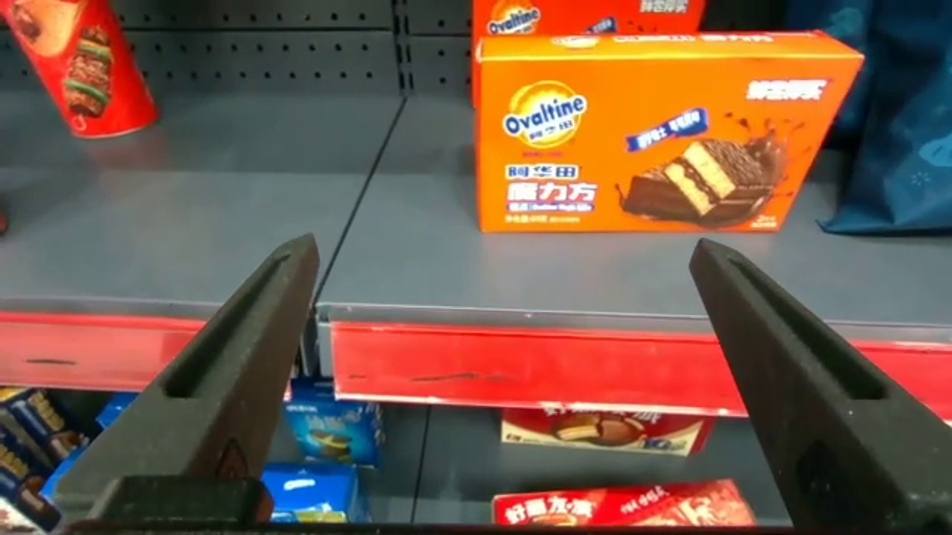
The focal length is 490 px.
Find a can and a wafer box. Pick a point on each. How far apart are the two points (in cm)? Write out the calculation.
Can: pixel (67, 30), depth ~ 36.6 cm
Wafer box: pixel (649, 133), depth ~ 25.5 cm
Difference across the image ~ 41.4 cm
Depth difference = 36.6 - 25.5 = 11.1 cm
Straight-line distance = sqrt(difference across the image**2 + depth difference**2) = sqrt(41.4**2 + 11.1**2) = 42.9 cm
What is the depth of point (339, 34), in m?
0.473
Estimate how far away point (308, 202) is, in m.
0.332
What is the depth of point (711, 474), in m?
0.609
